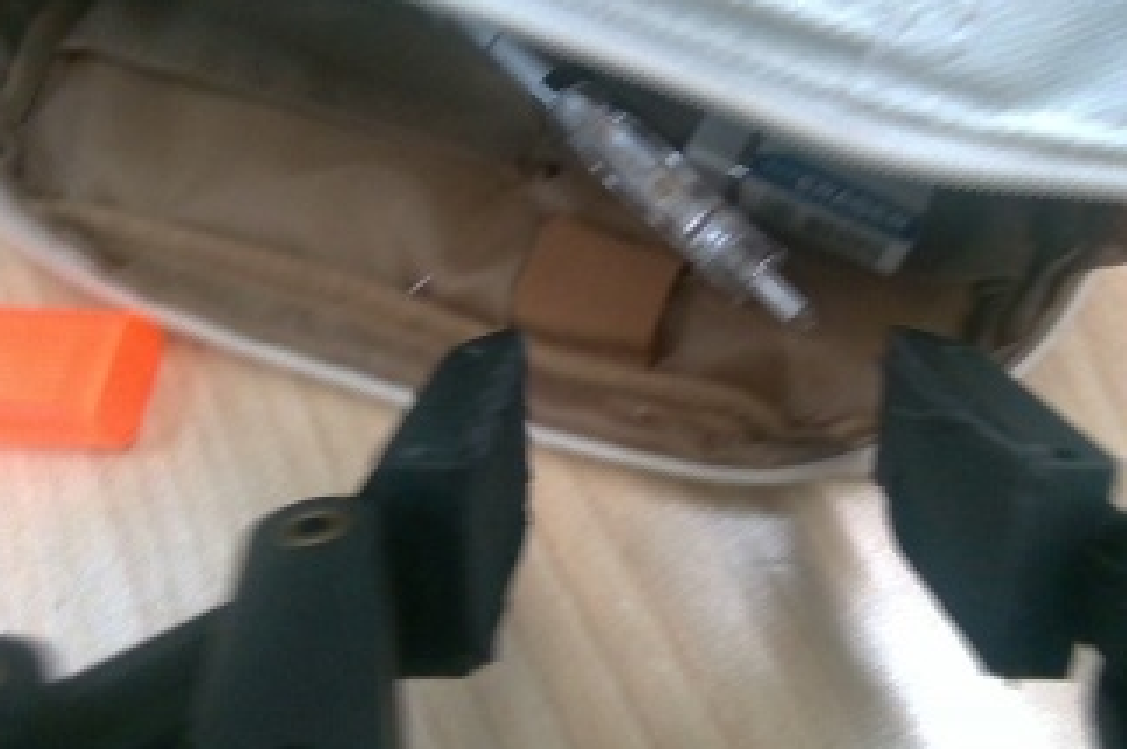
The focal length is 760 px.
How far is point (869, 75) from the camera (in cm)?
8.5
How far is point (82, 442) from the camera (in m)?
0.133
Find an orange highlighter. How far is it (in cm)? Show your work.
Position in the image: (19, 376)
Edges: (27, 446), (32, 310)
Size in pixels = sqrt((32 - 27)**2 + (446 - 310)**2) = 136 px
Real size ~ 2.4 cm
Depth = focal length * real size / size in pixels = 760 * 2.4 / 136 = 13.4 cm
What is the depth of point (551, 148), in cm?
15.1
